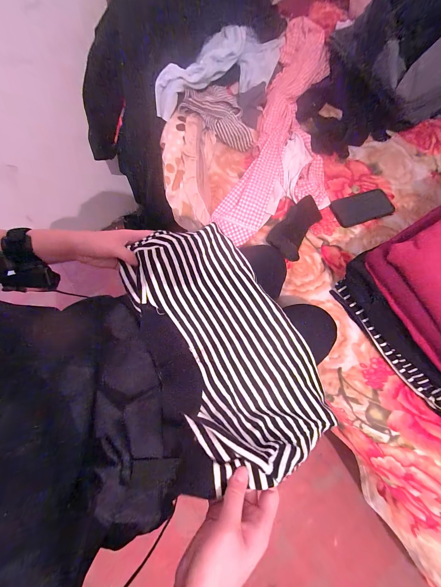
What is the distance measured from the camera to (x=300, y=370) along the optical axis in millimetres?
340

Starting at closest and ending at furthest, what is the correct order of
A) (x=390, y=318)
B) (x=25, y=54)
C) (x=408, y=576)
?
(x=390, y=318)
(x=25, y=54)
(x=408, y=576)

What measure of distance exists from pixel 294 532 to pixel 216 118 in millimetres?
1358

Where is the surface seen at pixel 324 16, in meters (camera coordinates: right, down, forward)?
(0.388, -1.032, 0.813)

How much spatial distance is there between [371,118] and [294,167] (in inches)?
13.06

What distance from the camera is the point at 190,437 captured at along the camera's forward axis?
0.330 meters

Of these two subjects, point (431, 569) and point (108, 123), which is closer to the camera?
point (431, 569)

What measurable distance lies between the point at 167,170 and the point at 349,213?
479 mm

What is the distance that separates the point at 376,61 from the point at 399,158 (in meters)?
0.255

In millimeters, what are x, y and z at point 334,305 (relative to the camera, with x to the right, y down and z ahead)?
(251, 27, 481)

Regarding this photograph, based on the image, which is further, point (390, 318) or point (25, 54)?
point (25, 54)

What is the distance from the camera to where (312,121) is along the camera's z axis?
661mm

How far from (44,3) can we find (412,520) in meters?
1.367

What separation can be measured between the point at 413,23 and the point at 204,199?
699mm

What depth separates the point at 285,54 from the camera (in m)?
0.691

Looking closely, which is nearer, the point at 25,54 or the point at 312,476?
the point at 25,54

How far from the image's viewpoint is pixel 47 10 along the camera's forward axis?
0.508 metres

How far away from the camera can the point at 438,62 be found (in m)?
0.498

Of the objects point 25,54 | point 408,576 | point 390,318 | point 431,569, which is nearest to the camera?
point 390,318

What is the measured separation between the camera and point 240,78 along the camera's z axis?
669mm

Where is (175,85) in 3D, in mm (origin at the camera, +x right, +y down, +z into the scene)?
(-112, -515, 540)

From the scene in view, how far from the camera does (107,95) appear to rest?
0.625 m

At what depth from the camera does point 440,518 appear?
403 millimetres
